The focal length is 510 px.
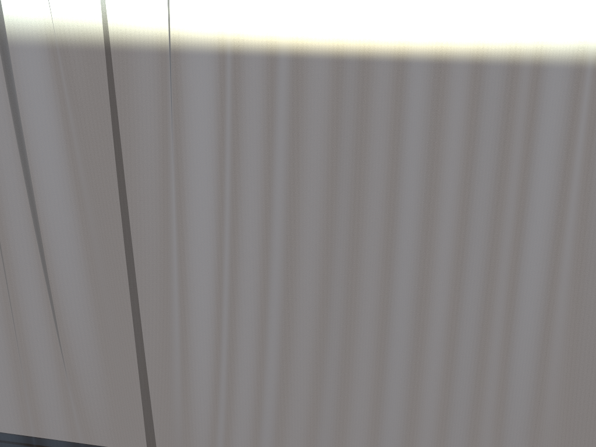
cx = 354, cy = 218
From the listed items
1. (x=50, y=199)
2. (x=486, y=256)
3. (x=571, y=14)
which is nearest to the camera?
(x=571, y=14)

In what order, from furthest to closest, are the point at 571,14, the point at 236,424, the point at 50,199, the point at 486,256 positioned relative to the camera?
the point at 236,424 → the point at 50,199 → the point at 486,256 → the point at 571,14

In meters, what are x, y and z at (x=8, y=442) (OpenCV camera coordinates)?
(-0.93, 0.60, 1.37)

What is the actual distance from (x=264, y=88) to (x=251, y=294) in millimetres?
457

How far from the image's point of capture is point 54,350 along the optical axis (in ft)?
4.24

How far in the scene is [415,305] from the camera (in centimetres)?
107

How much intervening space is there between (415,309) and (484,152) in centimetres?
35

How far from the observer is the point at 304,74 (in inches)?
37.9

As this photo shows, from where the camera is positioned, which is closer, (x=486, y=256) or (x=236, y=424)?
(x=486, y=256)

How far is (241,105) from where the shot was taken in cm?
102

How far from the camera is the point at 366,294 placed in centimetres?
112

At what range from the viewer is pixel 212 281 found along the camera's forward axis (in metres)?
1.17

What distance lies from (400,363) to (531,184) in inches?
18.9

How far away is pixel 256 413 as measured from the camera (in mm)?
1280

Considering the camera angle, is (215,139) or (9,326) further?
(9,326)

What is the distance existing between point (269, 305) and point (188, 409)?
0.33 m

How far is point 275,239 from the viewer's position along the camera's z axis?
1.12 metres

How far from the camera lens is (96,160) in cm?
110

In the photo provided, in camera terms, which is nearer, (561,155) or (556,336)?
(561,155)

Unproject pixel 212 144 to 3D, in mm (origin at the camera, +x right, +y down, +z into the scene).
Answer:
(-300, -156, 1080)

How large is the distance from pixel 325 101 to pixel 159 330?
68cm

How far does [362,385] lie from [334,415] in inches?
3.9

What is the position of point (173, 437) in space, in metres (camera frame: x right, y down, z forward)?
(-0.46, 0.56, 1.30)
